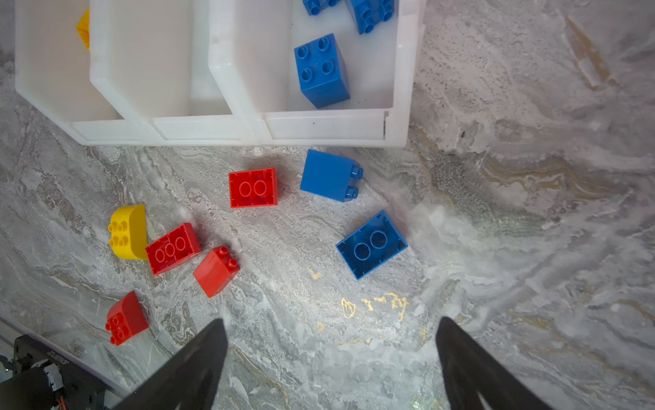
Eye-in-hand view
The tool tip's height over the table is 11 cm.
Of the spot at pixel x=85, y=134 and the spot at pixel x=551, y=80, the spot at pixel x=551, y=80 is lower.
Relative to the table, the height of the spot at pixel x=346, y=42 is 0 cm.
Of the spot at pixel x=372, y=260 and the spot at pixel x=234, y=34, the spot at pixel x=234, y=34 is higher.
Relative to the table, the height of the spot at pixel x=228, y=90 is 7 cm.
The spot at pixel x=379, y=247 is 2 cm above the table.
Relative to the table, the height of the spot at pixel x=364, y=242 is 2 cm.
